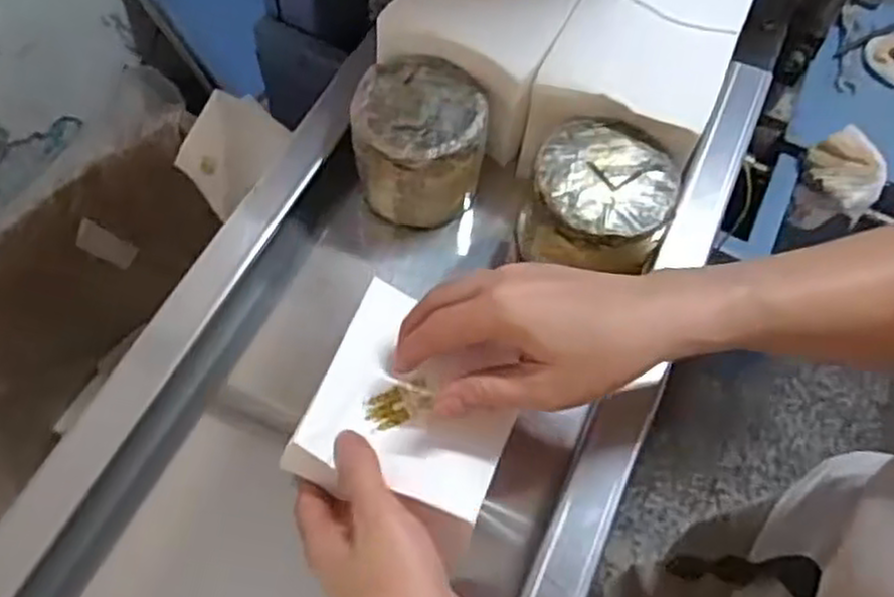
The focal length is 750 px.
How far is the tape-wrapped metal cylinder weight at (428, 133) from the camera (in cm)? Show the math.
Edges: (419, 57), (419, 229)
True size ≈ 13.0 cm
Apparent size = 229 − 57 = 172 px
Depth = focal length × true size / apparent size = 750 × 13.0 / 172 = 56.7 cm
